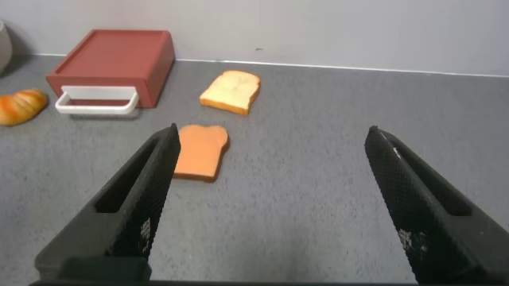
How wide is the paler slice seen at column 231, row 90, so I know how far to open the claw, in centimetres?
9.4 centimetres

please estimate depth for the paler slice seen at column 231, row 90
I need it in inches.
20.1 inches

